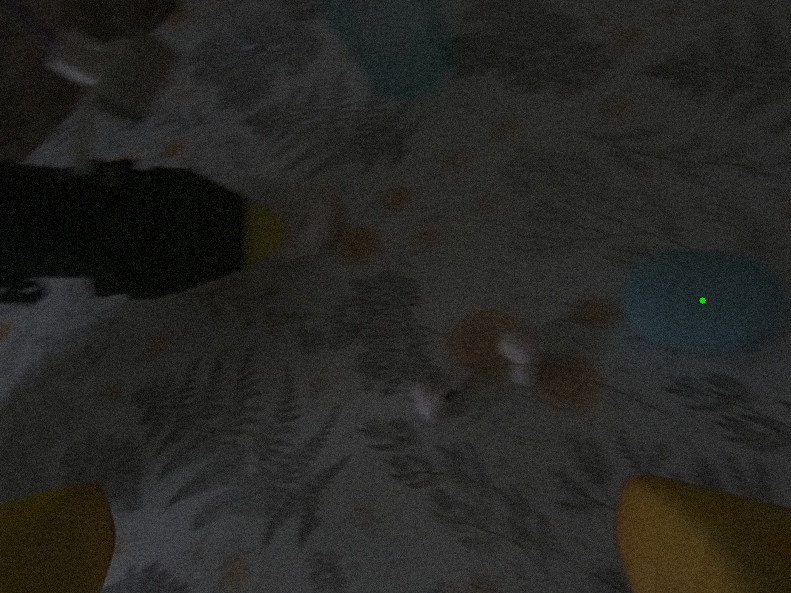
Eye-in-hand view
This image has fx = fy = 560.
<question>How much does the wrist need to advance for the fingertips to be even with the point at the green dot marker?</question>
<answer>The forward offset of the point at the green dot marker from the gripper's fingertips along the approach axis is 5.4 inches.</answer>
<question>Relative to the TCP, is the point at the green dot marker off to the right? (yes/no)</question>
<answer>yes</answer>
